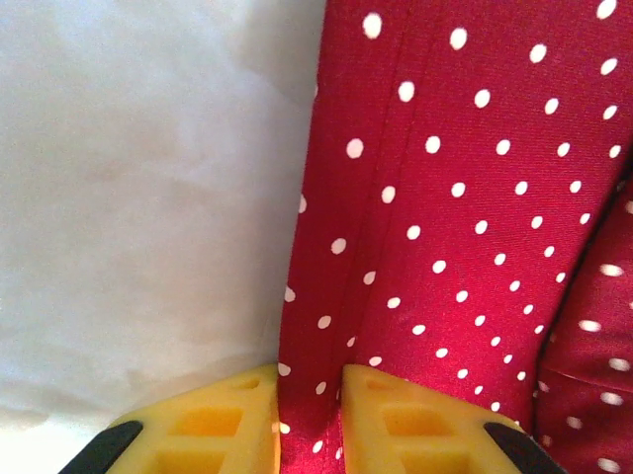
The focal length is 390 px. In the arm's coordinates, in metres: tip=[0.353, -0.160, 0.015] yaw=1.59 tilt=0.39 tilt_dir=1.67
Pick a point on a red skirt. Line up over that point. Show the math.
Red skirt: at (465, 197)
Spot straight below the gripper: (313, 382)
Offset right in the picture ≈ 0.028 m
Offset up in the picture ≈ 0.045 m
Picture right, in the arm's axes = (cos(yaw), sin(yaw)) = (cos(1.59), sin(1.59)) = (-0.019, 1.000)
Picture up, in the arm's axes = (-sin(yaw), cos(yaw)) = (-1.000, -0.019)
Move = offset right × picture right + offset up × picture up = 0.028 × (-0.019, 1.000) + 0.045 × (-1.000, -0.019) = (-0.046, 0.027) m
Goal = tip + move = (0.353, -0.160) + (-0.046, 0.027) = (0.307, -0.133) m
Length of the move = √((-0.046)² + 0.027²) = 0.053 m
Lined up to begin with (within 0.02 m)? 0.053 ≥ 0.02, so no
